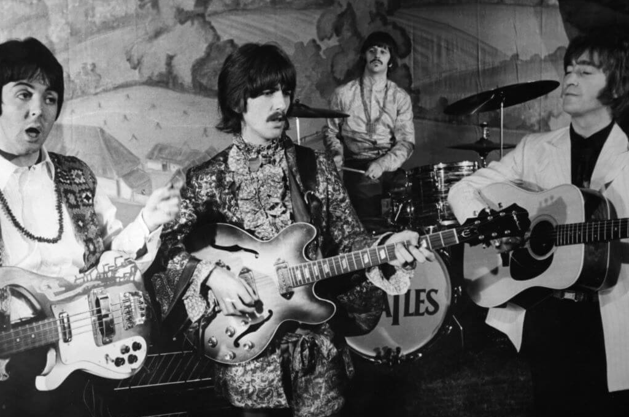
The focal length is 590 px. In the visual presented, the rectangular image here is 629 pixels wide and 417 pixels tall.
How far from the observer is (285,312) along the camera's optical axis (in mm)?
2602

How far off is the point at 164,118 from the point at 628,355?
8.51 feet

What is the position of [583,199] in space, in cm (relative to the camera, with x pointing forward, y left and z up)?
(278, -127, 4)

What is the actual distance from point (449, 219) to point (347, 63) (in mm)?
949

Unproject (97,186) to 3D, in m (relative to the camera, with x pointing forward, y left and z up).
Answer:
(2.87, 1.06, 0.11)

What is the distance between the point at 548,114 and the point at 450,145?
1.78 ft

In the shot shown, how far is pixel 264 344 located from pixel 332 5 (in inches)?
68.4

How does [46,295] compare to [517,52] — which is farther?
[517,52]

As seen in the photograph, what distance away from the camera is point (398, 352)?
9.44ft

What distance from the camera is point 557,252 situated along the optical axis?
274 centimetres

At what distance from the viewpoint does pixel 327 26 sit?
9.92ft

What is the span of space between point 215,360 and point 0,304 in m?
1.03

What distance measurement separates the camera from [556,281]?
8.95 ft

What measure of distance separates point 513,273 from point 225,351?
141 cm

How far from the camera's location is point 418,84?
309 centimetres

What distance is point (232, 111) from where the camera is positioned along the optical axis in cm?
282

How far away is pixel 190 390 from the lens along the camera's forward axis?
111 inches

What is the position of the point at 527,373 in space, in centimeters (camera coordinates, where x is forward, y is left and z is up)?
(296, -108, -84)

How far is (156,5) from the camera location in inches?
116
